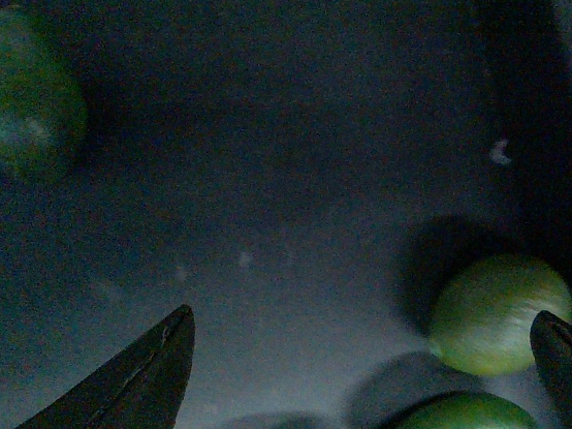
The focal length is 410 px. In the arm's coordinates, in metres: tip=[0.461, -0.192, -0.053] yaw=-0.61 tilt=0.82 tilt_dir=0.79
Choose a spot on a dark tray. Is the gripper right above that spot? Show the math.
Dark tray: at (288, 175)
Going straight down, the gripper lands at: (293, 338)
Gap right in the picture ≈ -0.008 m
Gap up in the picture ≈ 0.099 m
Picture right, in the arm's axes = (cos(yaw), sin(yaw)) = (cos(-0.61), sin(-0.61)) = (0.820, -0.573)
Picture up, in the arm's axes = (-sin(yaw), cos(yaw)) = (0.573, 0.820)
Move = gap right × picture right + gap up × picture up = -0.008 × (0.820, -0.573) + 0.099 × (0.573, 0.820) = (0.050, 0.086) m
Goal = tip + move = (0.461, -0.192) + (0.050, 0.086) = (0.511, -0.106) m
Length of the move = √(0.050² + 0.086²) = 0.099 m
Lined up (within 0.02 m)? 0.099 ≥ 0.02, so no
